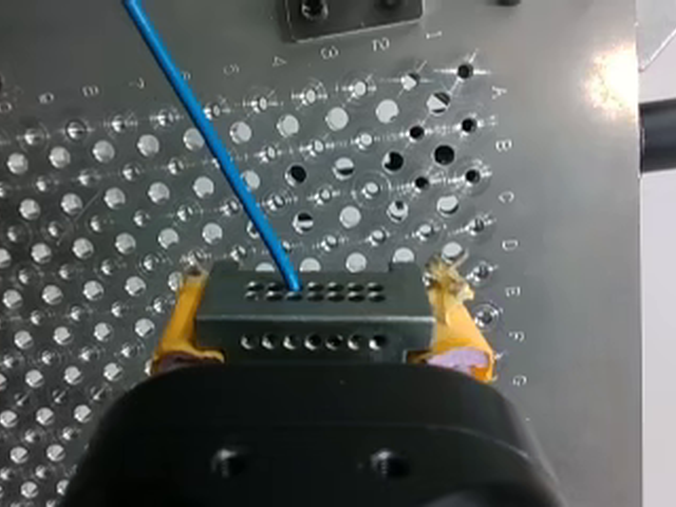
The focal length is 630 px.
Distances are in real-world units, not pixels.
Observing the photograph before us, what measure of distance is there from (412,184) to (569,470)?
0.158 meters

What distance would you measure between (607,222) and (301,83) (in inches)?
5.70

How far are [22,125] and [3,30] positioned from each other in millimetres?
41

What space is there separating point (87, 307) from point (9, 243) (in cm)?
4.8

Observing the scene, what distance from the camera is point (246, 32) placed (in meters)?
0.273

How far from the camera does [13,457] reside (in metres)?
0.333

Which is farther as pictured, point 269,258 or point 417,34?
point 269,258

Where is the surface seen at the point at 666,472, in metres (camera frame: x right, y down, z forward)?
(0.170, 0.113, 0.333)

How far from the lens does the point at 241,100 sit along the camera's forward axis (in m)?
0.280

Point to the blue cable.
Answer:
(212, 148)

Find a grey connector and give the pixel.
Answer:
(311, 317)

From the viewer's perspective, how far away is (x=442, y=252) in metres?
0.289

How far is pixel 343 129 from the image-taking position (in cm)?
27.9

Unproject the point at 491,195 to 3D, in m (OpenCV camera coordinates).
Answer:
(0.067, -0.025, 0.281)

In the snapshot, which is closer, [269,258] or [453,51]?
[453,51]

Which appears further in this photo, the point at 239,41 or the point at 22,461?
the point at 22,461

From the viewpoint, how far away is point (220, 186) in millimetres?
291

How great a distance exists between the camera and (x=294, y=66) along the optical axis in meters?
0.274

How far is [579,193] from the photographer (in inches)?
10.92
